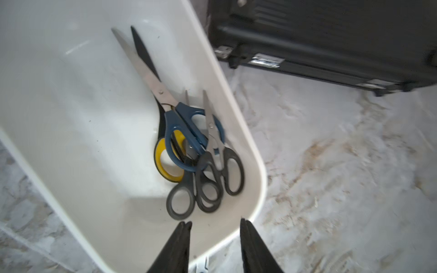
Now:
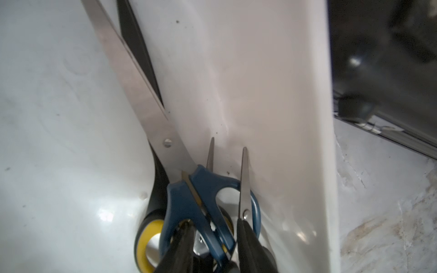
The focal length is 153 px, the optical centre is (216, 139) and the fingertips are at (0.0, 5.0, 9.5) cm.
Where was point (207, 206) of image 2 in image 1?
[188, 123]
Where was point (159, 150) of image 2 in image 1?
[157, 96]
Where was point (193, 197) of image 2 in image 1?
[178, 118]
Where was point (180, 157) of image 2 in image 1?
[168, 96]
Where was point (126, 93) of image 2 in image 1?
[139, 73]
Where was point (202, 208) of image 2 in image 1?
[185, 124]
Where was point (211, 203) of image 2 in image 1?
[190, 122]
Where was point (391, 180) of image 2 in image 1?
[324, 108]
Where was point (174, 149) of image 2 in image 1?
[164, 94]
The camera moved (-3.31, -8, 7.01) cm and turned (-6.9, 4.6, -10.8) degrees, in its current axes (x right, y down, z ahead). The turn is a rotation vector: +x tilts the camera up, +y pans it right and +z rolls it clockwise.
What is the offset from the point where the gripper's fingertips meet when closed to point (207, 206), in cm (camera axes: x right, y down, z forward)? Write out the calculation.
Match in image 1: (188, 123)
Lens distortion: small
Corrected for the turn = (188, 123) rotated by (6.9, -4.6, 10.8) degrees = (180, 97)
Parallax in y = 97 − 206 = -109 px
Pixels from centre = 97 − 139 = -42 px
Depth = (focal length × move down − pixels from centre × move ahead) ÷ parallax = (153 × (-8) − (-42) × 7.01) ÷ (-109) = (-1224 − (-294.42)) ÷ (-109) = -929.58 ÷ (-109) = 8.5 cm
Right of the camera ≈ -0.5 cm
Down from the camera ≈ 3.4 cm
Offset = (right, down, depth) − fingertips = (-0.5, 3.4, 8.5) − (0.0, 5.0, 9.5) = (-0.5, -1.6, -1.0) cm
If I closed now, would that point be between the fingertips? no
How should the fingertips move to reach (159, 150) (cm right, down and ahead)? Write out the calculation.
Match in image 1: (157, 96)
Lens distortion: small
Corrected for the turn = (157, 96) rotated by (6.9, -4.6, 10.8) degrees = (151, 61)
Parallax in y = 61 − 150 = -89 px
Pixels from centre = 61 − 139 = -78 px
Depth = (focal length × move down − pixels from centre × move ahead) ÷ parallax = (153 × (-8) − (-78) × 7.01) ÷ (-89) = (-1224 − (-546.78)) ÷ (-89) = -677.22 ÷ (-89) = 7.6 cm
Right of the camera = (x − centre x) × depth ÷ focal length = (159 − 216) × 7.6 ÷ 153 = -2.8 cm
Down from the camera = (y − centre y) × depth ÷ focal length = (150 − 139) × 7.6 ÷ 153 = 0.5 cm
Offset = (right, down, depth) − fingertips = (-2.8, 0.5, 7.6) − (0.0, 5.0, 9.5) = (-2.8, -4.5, -1.9) cm
If I closed now, would that point be between the fingertips? no
